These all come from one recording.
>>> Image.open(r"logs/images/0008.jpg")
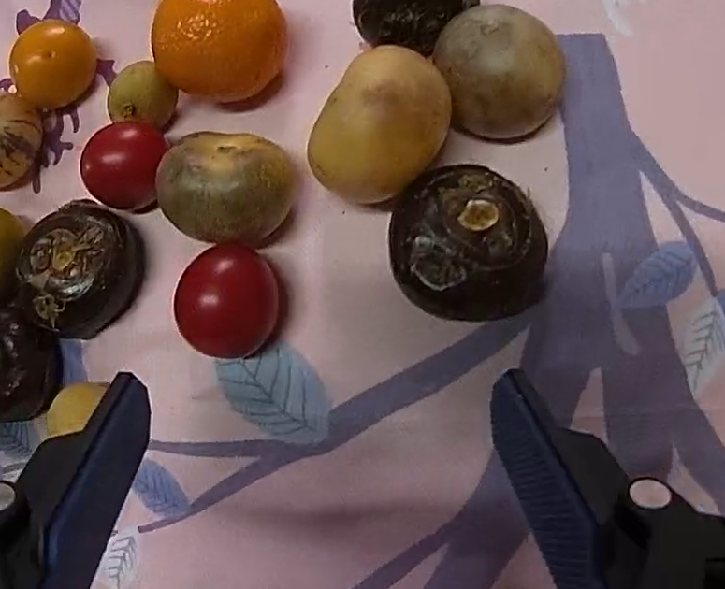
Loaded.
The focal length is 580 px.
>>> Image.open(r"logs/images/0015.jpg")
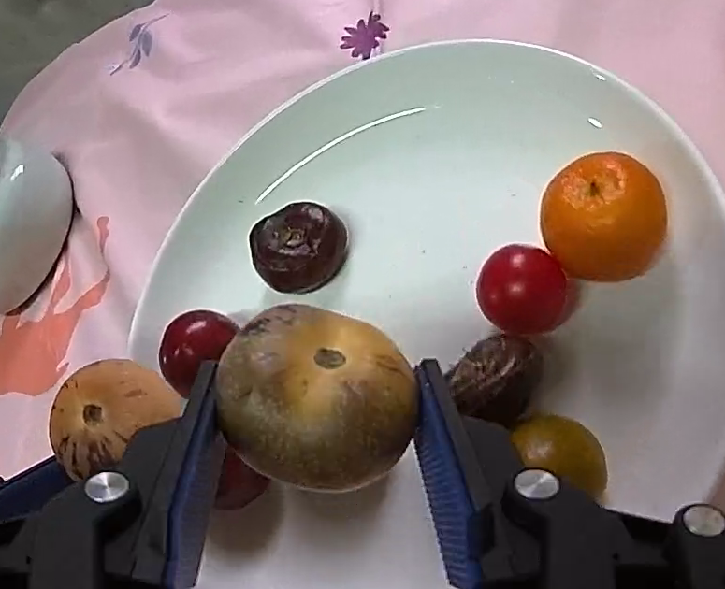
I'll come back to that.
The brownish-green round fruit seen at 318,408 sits 10cm from the camera.
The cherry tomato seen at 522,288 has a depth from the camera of 19cm.
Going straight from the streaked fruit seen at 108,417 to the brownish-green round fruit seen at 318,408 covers 8cm.
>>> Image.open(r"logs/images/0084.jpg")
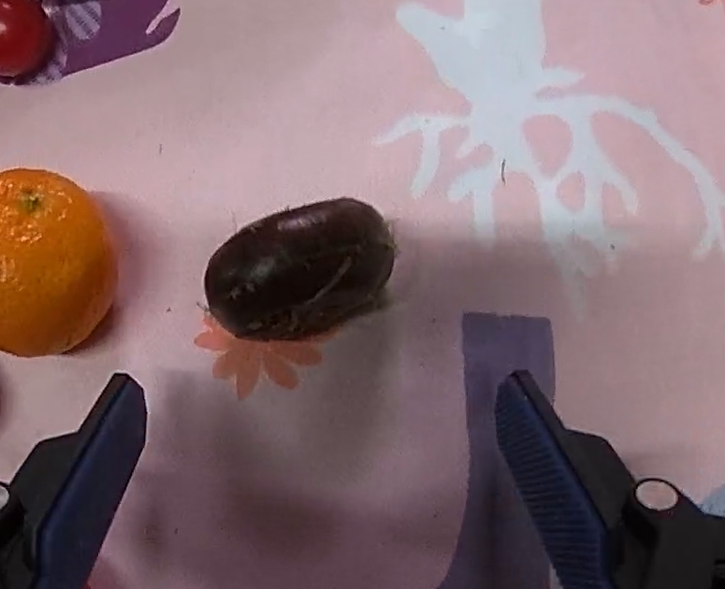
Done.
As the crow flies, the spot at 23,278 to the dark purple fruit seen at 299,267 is 6cm.
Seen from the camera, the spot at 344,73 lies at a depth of 16cm.
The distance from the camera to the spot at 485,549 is 13cm.
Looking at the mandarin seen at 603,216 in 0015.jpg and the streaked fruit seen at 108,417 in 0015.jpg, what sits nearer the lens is the streaked fruit.
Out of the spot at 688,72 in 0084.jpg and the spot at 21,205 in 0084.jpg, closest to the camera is the spot at 21,205 in 0084.jpg.
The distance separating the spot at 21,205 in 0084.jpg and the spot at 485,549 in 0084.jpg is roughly 14cm.
